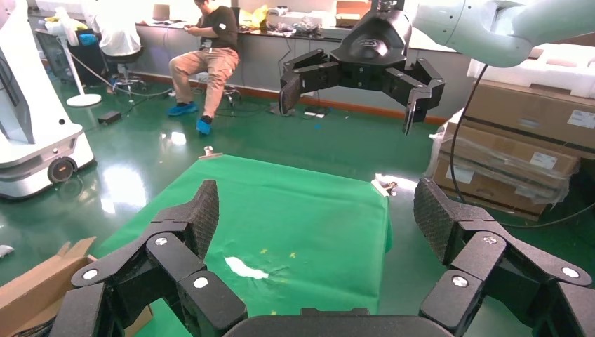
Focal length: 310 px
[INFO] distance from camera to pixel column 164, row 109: 10.7 feet
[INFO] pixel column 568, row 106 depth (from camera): 5.0 feet
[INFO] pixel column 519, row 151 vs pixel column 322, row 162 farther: Pixel column 322, row 162
